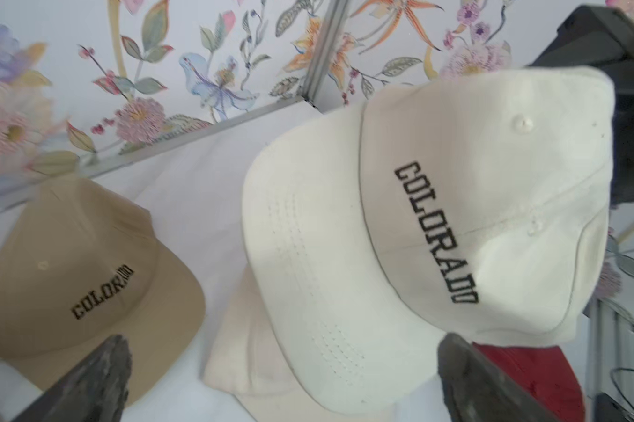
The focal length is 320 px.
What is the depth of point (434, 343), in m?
0.182
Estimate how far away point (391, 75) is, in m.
0.735
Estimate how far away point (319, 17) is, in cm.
75.3
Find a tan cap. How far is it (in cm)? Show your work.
Pixel: (82, 280)
Endpoints: (2, 245), (182, 351)
Size in pixels = √((182 - 2)² + (351 - 245)²) = 209 px
True size ≈ 19.6 cm
Depth = focal length · true size / size in pixels = 320 · 19.6 / 209 = 30.0 cm
